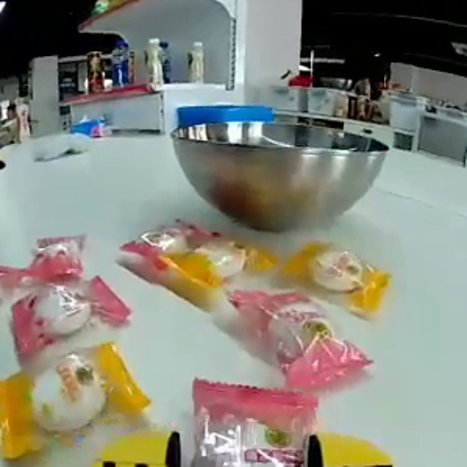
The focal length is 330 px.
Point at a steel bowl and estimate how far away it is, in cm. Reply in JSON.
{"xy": [275, 177], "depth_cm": 22.0}
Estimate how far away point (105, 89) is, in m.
1.128
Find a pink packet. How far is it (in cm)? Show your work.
Location: (285, 322)
Endpoints: (272, 356), (318, 309)
Apparent span = sqrt((318 - 272)**2 + (356 - 309)**2) = 66 px
Real span ~ 3.4 cm
Depth = focal length * real span / apparent span = 330 * 3.4 / 66 = 17.0 cm
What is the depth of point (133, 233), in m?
0.297
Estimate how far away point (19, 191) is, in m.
0.457
